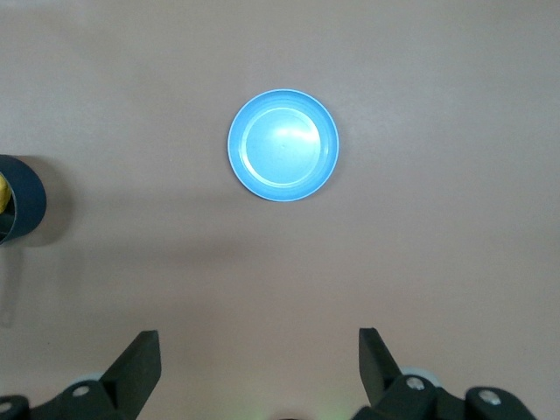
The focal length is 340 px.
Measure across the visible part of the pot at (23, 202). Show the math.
Actual size ~ 13.3 cm
Edge pixels: (23, 163), (23, 235)
Size in the image = 235 - 163 = 72 px
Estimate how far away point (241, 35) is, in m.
0.592
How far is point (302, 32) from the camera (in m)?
0.591
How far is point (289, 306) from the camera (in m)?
0.677
